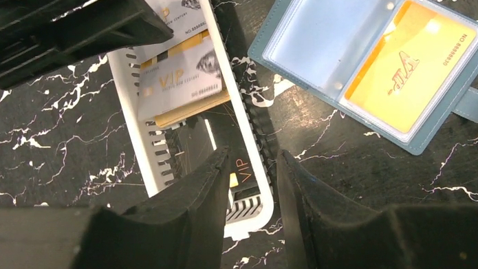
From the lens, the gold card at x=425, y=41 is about 21 cm away.
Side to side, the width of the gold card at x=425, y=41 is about 5 cm.
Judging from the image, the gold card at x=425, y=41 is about 9 cm long.
